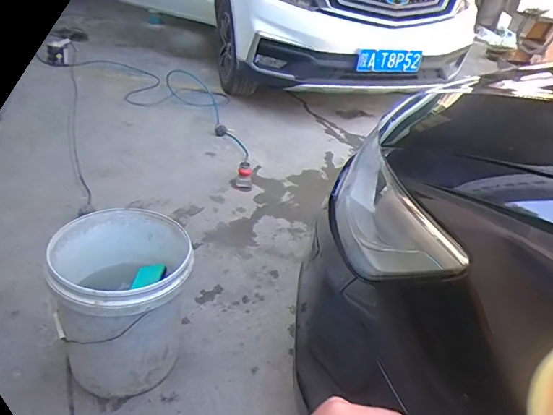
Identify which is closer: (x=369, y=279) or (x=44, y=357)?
(x=369, y=279)

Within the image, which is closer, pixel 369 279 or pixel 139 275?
pixel 369 279

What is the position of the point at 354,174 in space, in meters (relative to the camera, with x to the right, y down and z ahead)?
(0.157, -0.066, 0.852)

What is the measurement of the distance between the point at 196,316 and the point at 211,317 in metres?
0.046

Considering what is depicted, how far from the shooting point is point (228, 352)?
1.248 metres

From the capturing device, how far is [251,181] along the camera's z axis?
2103 millimetres

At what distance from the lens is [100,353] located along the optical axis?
0.954 m

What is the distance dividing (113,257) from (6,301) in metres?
0.474

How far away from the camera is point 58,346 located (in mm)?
1141

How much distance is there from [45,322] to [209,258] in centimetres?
58.8

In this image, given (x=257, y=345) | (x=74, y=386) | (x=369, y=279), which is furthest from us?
(x=257, y=345)

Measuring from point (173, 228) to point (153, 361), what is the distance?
1.101 ft

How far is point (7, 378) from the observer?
105.0 centimetres

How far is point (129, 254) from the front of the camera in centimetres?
112.7

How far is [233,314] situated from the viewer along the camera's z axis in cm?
137.4

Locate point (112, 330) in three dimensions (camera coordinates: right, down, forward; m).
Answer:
(-0.352, 0.263, 0.907)

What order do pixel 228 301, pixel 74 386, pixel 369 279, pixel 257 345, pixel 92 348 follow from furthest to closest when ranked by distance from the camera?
pixel 228 301 → pixel 257 345 → pixel 74 386 → pixel 92 348 → pixel 369 279

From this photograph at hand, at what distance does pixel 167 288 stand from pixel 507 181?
2.305ft

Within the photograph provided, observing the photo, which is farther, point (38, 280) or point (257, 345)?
point (38, 280)

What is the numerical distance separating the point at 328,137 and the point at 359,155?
80.90 inches

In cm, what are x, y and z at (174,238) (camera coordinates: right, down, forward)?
(-27.4, 8.2, 113.5)

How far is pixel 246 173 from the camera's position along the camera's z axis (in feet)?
6.956

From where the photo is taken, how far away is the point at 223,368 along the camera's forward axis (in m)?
1.195
